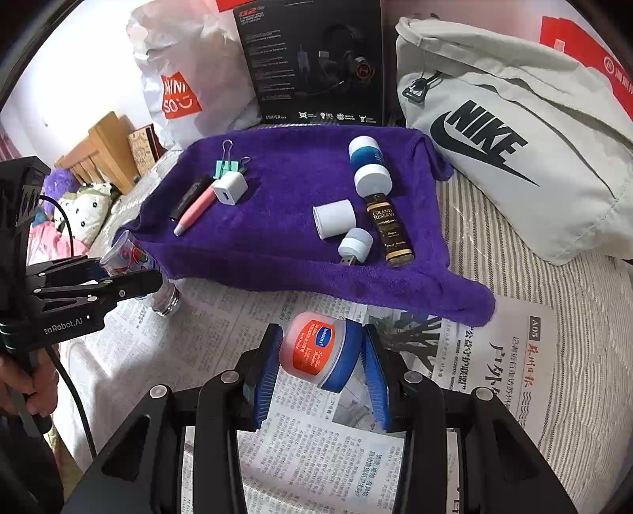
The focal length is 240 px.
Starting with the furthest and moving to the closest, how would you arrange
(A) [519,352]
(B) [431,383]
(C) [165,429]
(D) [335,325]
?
(A) [519,352], (D) [335,325], (B) [431,383], (C) [165,429]

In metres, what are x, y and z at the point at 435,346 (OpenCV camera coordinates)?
(0.084, 0.057, 0.159)

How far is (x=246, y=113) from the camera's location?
1.145ft

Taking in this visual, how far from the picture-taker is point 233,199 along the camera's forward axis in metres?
0.251

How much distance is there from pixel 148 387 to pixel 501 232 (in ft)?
1.242

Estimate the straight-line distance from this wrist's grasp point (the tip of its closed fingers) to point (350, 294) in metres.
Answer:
0.055

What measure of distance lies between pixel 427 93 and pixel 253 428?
0.348m

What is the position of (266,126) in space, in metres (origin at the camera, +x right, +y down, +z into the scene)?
(-0.098, -0.254, 0.371)

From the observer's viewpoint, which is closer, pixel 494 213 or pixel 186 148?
pixel 494 213

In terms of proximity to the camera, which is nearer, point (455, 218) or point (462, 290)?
point (462, 290)

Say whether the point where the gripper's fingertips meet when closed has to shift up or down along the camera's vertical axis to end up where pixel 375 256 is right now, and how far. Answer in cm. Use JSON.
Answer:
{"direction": "up", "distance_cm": 4.8}

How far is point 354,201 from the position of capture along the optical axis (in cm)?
23.8

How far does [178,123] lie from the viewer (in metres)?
0.309

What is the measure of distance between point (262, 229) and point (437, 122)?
0.777 feet

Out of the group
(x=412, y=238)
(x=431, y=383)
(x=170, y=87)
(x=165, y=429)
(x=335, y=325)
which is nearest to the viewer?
(x=165, y=429)

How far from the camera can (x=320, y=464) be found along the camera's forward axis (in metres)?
0.125

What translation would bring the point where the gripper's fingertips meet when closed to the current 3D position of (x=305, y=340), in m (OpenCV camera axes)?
(-0.008, -0.004, -0.022)

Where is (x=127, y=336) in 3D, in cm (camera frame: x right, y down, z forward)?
(-20.8, 7.2, 19.1)

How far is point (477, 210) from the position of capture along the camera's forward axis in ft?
0.732

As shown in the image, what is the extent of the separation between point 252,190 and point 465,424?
11.25 inches

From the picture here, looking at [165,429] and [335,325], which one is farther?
[335,325]

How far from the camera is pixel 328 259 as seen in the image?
0.675 ft

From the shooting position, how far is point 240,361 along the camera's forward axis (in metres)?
0.087

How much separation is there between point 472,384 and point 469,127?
243 mm

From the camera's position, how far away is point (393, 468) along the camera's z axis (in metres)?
0.117

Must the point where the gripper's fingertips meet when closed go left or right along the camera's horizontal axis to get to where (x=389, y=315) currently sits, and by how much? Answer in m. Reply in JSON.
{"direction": "right", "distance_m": 0.050}

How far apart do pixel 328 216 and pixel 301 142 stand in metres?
0.156
